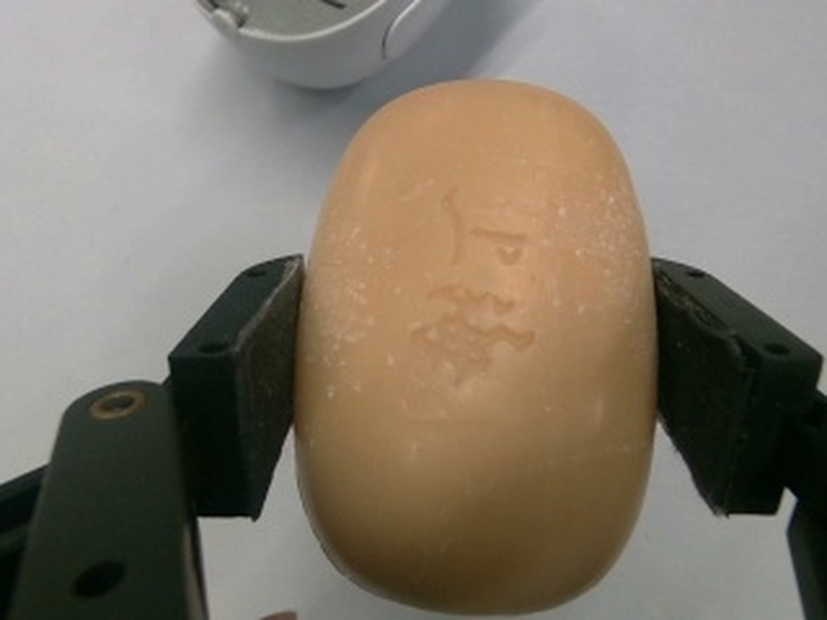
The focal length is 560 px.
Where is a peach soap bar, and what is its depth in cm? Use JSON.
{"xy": [474, 414], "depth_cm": 7.8}
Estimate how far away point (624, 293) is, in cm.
8.9
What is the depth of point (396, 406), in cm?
8.0
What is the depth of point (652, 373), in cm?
9.2
